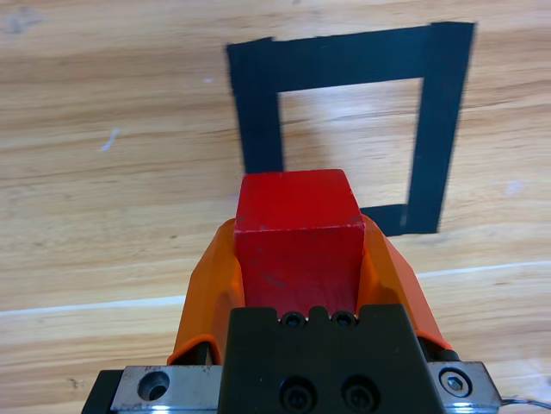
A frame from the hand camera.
What's the depth of the red cube at [297, 237] in this frame? Tell me briefly. -> The depth of the red cube at [297, 237] is 10.7 centimetres.
From point [516, 31], how far is the red cube at [297, 237]? Tell me briefly. -> Point [516, 31] and the red cube at [297, 237] are 12.8 centimetres apart.
What is the direct line distance between point [507, 184] and point [213, 90]? Tell me briefly. -> Point [507, 184] and point [213, 90] sit about 15.4 centimetres from each other.
Range to point [450, 283]? Use a full sentence. -> The estimated depth of point [450, 283] from the camera is 20.4 centimetres.
Let me know the depth of point [516, 31]. Use a full sentence. -> As far as I can tell, point [516, 31] is 13.8 centimetres from the camera.
Measure how much further back point [507, 184] is relative to point [213, 90]. Use a full sentence. -> The camera's distance to point [507, 184] is greater than its distance to point [213, 90] by 2.8 centimetres.
How far away from the viewer does point [35, 178] sit? Tell me briefly. -> Point [35, 178] is at a depth of 16.0 centimetres.
Estimate depth: point [144, 224]. Tell me briefly. -> The camera depth at point [144, 224] is 17.5 centimetres.
